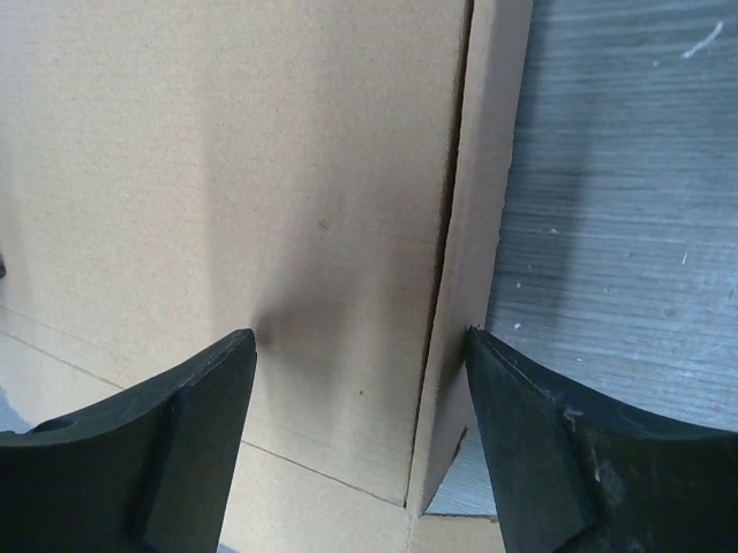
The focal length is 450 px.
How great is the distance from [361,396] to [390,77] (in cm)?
9.3

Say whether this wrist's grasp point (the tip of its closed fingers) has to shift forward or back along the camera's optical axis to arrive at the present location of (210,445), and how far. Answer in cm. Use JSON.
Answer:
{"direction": "back", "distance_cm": 4.1}

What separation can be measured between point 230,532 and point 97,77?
0.186 metres

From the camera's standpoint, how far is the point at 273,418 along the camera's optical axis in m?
0.161

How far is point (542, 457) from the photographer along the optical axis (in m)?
0.087

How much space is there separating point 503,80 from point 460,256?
0.171 feet

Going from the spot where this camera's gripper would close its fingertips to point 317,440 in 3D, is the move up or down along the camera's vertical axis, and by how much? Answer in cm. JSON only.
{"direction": "down", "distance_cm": 3.7}

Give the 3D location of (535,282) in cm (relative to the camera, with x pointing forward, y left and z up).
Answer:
(17.8, -6.8, 0.0)

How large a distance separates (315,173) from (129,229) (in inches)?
3.43

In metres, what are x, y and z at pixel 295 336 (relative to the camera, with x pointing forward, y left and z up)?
(0.148, 0.022, -0.018)

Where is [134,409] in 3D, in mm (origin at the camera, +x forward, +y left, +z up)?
(83, 42, -24)

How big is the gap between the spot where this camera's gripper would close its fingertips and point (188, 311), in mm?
66

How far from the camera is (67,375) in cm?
21.8

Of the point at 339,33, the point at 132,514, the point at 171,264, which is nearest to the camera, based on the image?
the point at 132,514

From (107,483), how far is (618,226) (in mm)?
167

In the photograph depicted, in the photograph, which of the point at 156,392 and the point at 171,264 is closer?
the point at 156,392

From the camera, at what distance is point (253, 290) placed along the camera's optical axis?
0.152 meters

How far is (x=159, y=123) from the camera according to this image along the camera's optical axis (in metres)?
0.153

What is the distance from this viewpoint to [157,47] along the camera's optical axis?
0.146 meters

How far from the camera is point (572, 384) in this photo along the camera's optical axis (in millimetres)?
95

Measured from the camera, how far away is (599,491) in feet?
0.216

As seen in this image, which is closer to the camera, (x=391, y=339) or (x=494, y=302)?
(x=391, y=339)

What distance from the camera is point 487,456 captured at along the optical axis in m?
0.126

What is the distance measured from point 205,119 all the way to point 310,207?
47mm

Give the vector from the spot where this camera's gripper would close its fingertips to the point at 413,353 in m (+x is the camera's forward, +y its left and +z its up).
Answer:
(-0.018, -0.017, -0.003)

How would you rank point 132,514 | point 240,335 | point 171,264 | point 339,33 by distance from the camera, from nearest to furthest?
point 132,514
point 339,33
point 240,335
point 171,264

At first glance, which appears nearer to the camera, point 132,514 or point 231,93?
point 132,514
